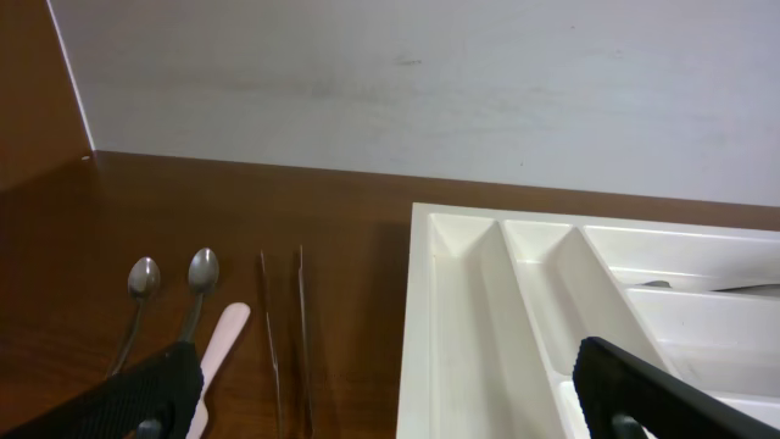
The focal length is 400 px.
Seen from the wrist camera, should the robot steer its gripper left or right to retreat from the metal spoon @ (144, 273)?
A) right
B) left
=> A) right
A crop window starts centred on the image; to bring it closer to the metal spoon @ (144, 273), should it slide right or left?
A) left
B) right
=> A) left
